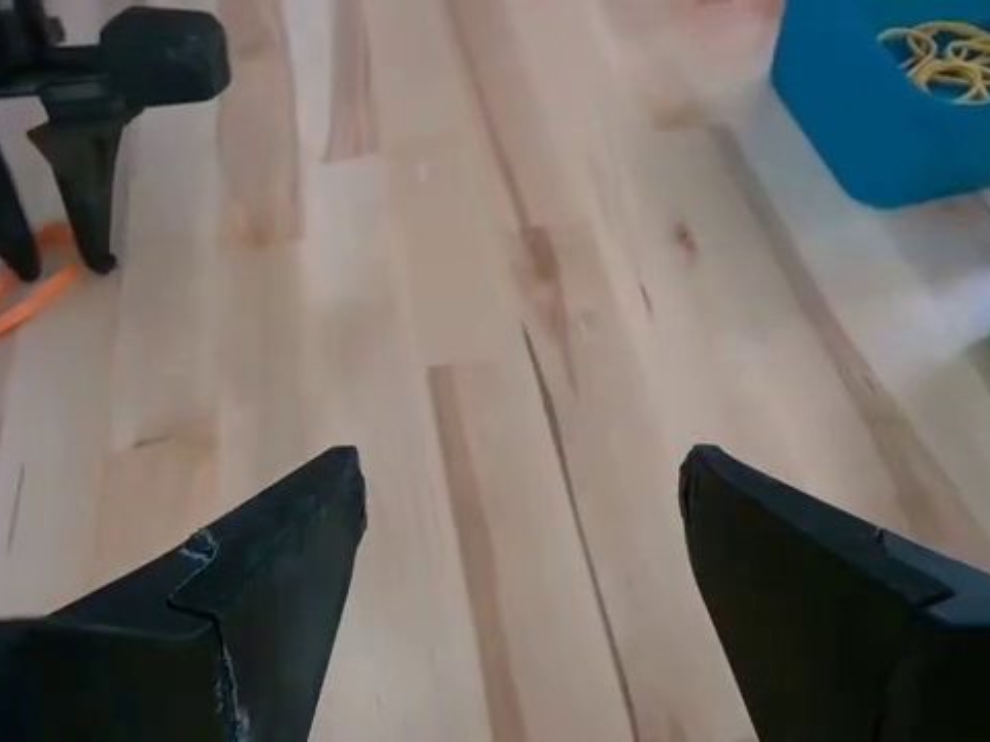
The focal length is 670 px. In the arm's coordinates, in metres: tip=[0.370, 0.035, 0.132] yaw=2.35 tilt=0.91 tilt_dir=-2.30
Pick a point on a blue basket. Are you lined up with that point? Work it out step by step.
Blue basket: at (914, 147)
Where the gripper would land, going straight down: (530, 630)
Error right in the image ≈ 0.167 m
Error up in the image ≈ 0.179 m
Image right, in the arm's axes = (cos(yaw), sin(yaw)) = (cos(2.35), sin(2.35)) = (-0.703, 0.711)
Image up, in the arm's axes = (-sin(yaw), cos(yaw)) = (-0.711, -0.703)
Move = error right × image right + error up × image up = 0.167 × (-0.703, 0.711) + 0.179 × (-0.711, -0.703) = (-0.245, -0.007) m
Target = tip + move = (0.370, 0.035) + (-0.245, -0.007) = (0.125, 0.028) m
Length of the move = √((-0.245)² + (-0.007)²) = 0.245 m
Lined up (within 0.02 m)? 0.245 ≥ 0.02, so no
